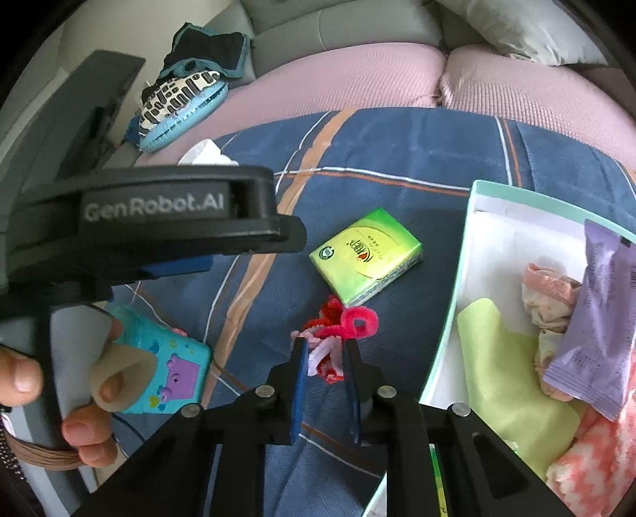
> In the displayed image, does the green tissue pack lie down or up relative to the green cloth @ x=507, y=395?
Up.
> From the camera's view, to reach the green cloth @ x=507, y=395, which way must the green tissue pack travel horizontally?
Right.
> Would a finger opening of 3.2 cm be too small for the green tissue pack?
Yes.
> which direction in depth does the green cloth @ x=507, y=395 travel to get to the green tissue pack: farther from the camera or closer to it?
Farther.
